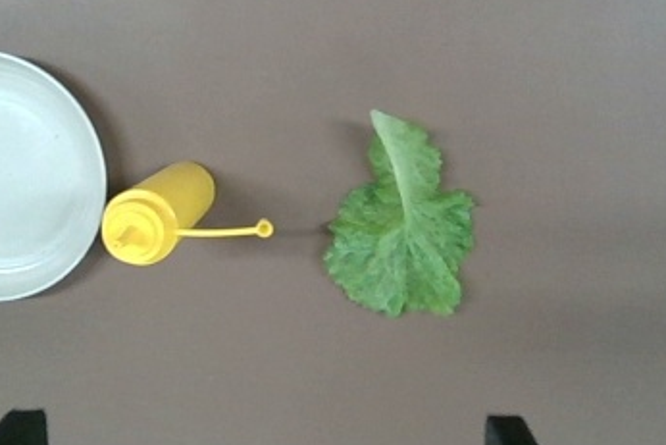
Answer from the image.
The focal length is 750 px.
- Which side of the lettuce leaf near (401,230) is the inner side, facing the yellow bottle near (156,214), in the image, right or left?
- Left.
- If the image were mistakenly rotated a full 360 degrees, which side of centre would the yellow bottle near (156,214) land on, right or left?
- Left.
